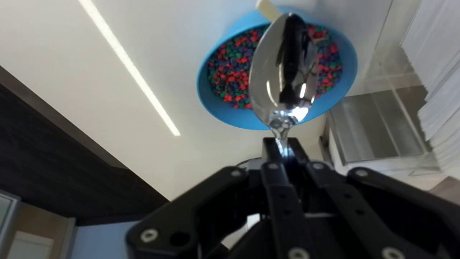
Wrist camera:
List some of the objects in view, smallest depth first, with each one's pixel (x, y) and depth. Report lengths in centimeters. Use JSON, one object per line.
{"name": "white paper stack", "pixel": [431, 43], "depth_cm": 26.5}
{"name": "colorful small pebble", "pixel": [229, 66], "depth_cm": 30.5}
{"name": "blue bowl", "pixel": [244, 118], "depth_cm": 35.6}

